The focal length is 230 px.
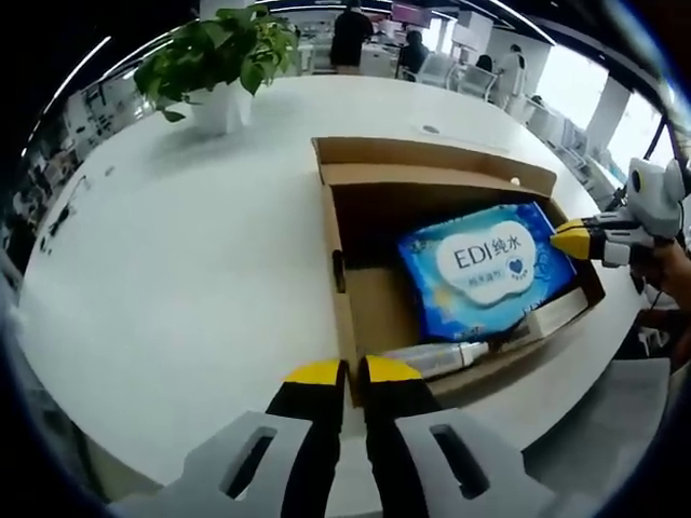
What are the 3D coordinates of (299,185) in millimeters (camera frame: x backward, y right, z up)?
(-302, -76, 101)

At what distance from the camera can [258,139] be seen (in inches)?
14.82

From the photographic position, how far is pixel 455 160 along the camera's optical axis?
1.067 ft

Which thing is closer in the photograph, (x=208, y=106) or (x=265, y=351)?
(x=265, y=351)

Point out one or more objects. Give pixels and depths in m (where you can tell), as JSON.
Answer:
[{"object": "blue wipes pack", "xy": [486, 262], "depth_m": 0.182}, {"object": "white table", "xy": [184, 248], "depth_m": 0.230}, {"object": "potted plant", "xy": [221, 65]}, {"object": "small bottle", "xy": [432, 356], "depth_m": 0.160}, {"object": "open shoe box", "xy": [356, 314]}]

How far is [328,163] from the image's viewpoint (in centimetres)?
29.6

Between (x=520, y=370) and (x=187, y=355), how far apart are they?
348 mm

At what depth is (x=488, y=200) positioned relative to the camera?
8.10 inches

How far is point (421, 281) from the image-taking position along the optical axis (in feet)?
0.608

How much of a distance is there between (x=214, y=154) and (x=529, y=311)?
0.528m

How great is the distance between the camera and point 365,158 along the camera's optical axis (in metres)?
0.304

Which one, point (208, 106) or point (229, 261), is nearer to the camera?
point (229, 261)

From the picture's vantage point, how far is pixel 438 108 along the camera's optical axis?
0.580 m

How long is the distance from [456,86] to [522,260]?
3.282 metres

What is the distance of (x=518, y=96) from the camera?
2190 mm

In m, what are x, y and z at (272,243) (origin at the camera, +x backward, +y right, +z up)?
(-0.244, -0.091, 0.016)

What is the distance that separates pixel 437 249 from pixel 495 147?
496mm

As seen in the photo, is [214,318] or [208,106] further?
[208,106]
